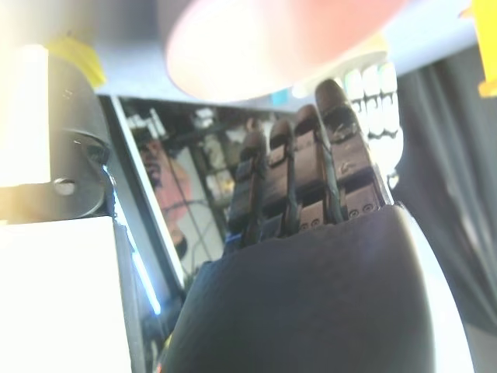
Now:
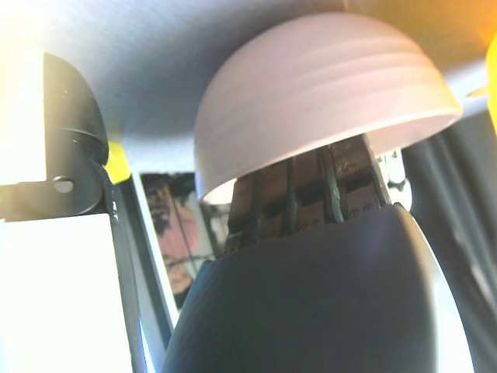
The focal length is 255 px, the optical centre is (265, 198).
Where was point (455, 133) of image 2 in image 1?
[449, 68]
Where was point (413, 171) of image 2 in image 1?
[405, 110]
